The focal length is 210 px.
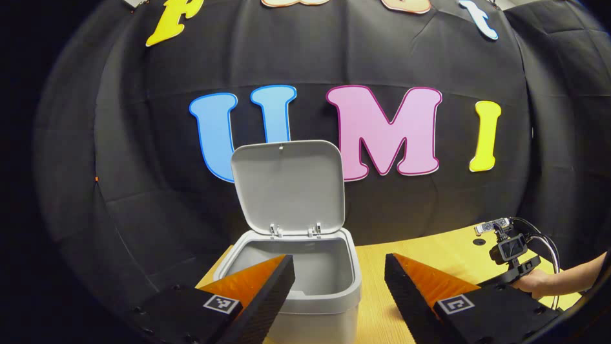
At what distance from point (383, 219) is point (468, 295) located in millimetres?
668

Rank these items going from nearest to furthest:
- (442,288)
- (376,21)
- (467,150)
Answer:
1. (442,288)
2. (376,21)
3. (467,150)

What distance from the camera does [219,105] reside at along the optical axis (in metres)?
0.549

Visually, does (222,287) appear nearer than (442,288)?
No

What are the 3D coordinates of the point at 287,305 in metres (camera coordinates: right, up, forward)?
(-0.032, -0.185, 0.204)

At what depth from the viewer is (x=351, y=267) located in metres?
0.270

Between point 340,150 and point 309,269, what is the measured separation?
0.377 meters

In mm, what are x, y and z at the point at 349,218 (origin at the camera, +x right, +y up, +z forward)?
(147, -186, 687)

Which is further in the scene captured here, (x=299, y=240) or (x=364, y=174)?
(x=364, y=174)

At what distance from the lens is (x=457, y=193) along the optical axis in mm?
616

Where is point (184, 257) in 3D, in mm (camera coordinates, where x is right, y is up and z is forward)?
(-555, -424, 728)

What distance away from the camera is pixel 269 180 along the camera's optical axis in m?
0.360

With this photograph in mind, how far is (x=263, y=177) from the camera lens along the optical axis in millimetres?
358

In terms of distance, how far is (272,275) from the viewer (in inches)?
4.63

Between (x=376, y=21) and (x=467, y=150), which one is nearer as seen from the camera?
(x=376, y=21)

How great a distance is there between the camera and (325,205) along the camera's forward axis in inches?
14.64

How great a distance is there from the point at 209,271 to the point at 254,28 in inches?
36.89

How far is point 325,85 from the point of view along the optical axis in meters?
0.522

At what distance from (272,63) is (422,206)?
731 millimetres

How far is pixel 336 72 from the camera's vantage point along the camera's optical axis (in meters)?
0.506

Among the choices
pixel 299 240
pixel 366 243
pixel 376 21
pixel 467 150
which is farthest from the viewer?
pixel 366 243

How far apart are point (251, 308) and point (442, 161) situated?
703 millimetres

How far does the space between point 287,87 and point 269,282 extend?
0.541 m
